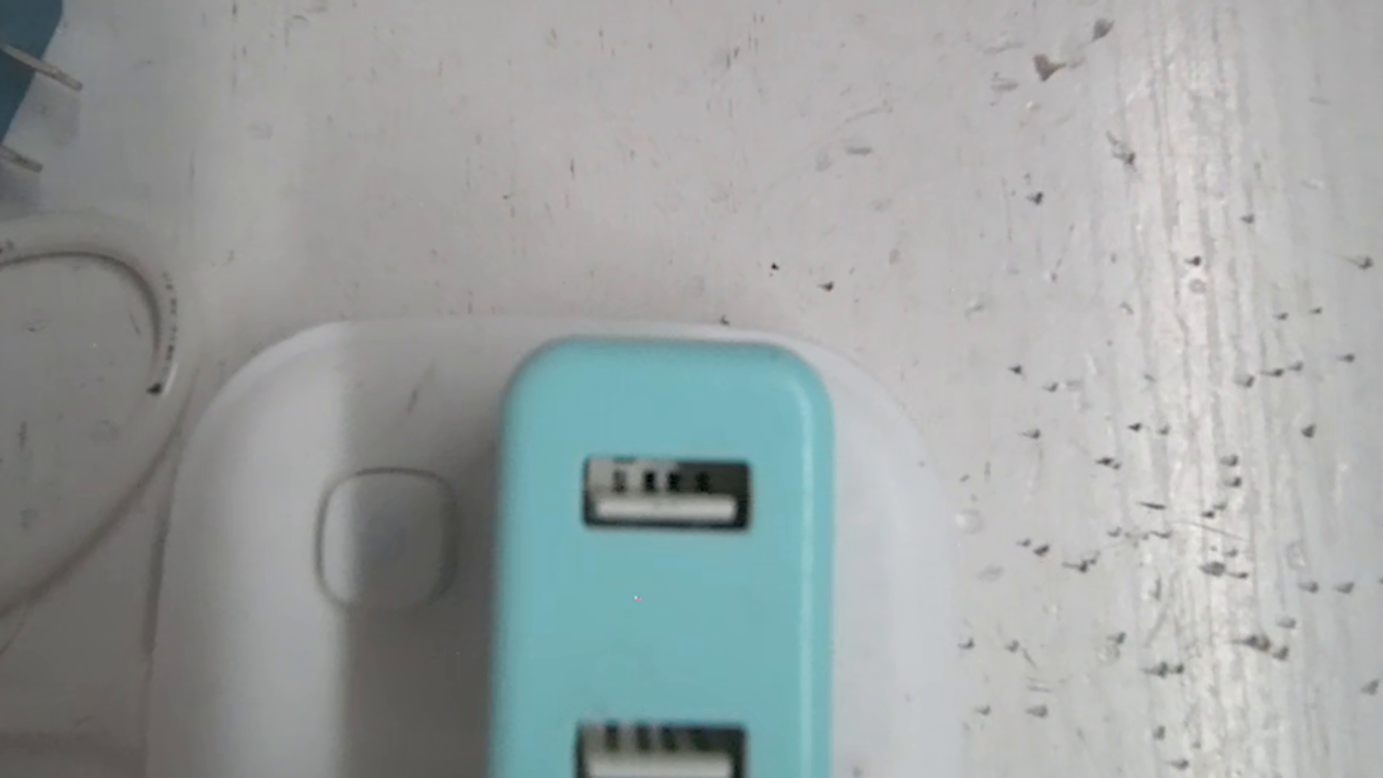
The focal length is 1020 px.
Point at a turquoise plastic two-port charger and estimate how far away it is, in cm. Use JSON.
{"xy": [668, 446], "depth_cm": 7.6}
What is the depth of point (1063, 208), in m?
0.15
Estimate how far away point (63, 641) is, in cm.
15.6
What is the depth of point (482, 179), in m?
0.16
